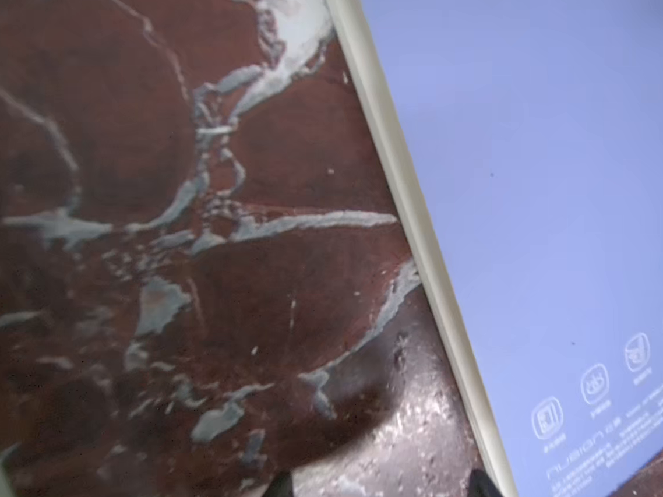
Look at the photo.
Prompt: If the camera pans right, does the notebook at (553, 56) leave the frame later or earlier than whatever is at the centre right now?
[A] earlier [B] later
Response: B

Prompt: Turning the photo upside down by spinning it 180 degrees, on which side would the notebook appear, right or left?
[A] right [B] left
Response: B

